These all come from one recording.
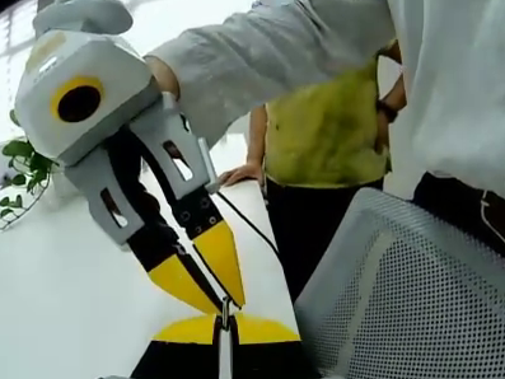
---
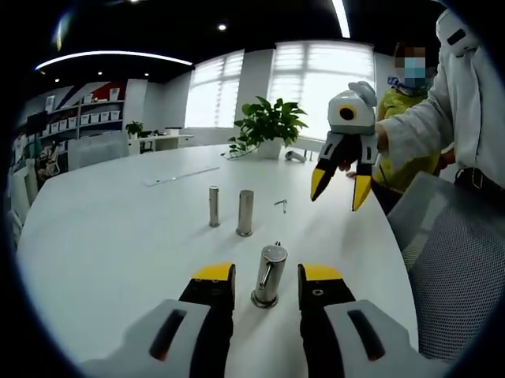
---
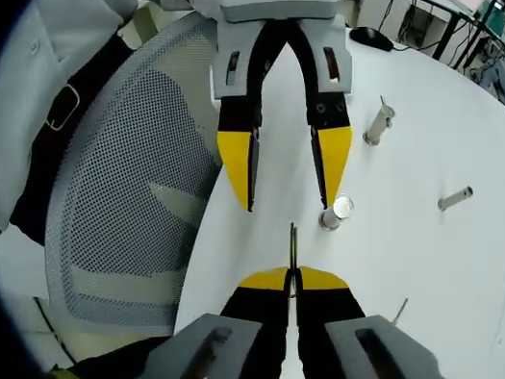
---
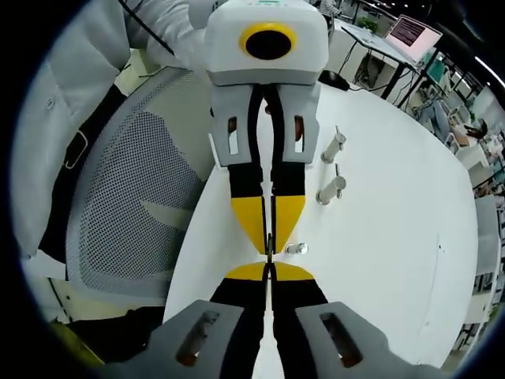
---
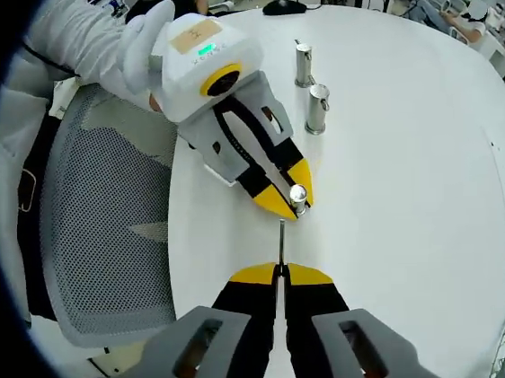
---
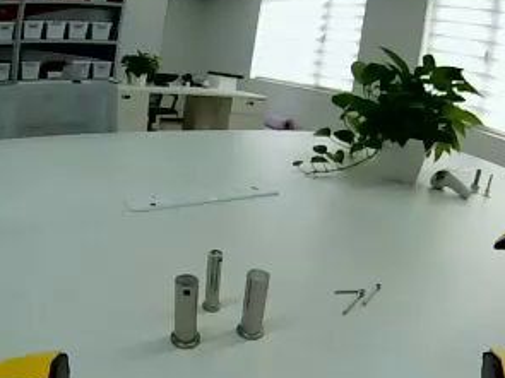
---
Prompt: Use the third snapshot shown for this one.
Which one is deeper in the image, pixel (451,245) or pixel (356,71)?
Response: Pixel (356,71).

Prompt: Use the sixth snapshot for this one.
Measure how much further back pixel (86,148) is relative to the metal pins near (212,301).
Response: 570 mm.

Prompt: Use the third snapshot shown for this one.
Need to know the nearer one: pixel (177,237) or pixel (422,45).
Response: Pixel (177,237).

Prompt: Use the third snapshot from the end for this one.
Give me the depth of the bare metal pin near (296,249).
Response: 175 mm.

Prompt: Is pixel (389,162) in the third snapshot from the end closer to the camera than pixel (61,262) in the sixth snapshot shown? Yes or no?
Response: Yes.

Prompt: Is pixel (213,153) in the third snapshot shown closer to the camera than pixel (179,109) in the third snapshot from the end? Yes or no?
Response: No.

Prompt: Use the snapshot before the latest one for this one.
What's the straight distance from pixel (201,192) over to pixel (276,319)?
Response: 167 mm.

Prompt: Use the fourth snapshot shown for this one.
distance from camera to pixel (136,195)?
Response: 182 mm.

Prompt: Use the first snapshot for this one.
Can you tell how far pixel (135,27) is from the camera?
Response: 1972 mm.

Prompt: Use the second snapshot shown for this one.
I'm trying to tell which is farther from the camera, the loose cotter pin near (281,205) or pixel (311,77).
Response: Pixel (311,77).

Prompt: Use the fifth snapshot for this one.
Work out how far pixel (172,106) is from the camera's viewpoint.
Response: 90 mm.

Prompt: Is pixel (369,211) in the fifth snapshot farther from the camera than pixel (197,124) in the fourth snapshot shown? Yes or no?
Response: No.

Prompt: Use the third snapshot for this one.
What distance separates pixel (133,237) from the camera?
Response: 200 mm.

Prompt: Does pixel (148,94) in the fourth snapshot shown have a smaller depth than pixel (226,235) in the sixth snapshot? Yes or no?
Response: Yes.

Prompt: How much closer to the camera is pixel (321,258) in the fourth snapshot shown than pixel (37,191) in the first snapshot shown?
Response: 364 mm.

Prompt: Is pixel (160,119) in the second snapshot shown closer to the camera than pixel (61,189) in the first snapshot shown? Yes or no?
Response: No.

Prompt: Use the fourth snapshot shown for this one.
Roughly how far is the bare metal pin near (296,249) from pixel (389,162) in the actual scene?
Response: 320 mm.

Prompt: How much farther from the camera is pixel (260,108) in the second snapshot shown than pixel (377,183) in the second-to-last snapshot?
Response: 668 mm.

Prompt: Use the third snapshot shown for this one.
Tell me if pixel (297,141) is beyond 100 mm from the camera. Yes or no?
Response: Yes.

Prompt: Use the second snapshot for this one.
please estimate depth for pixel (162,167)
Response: 547 mm.

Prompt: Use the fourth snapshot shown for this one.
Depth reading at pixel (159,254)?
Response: 209 mm.

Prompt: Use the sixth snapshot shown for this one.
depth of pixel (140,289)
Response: 358 mm.

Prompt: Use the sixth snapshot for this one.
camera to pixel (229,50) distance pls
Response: 4139 mm.

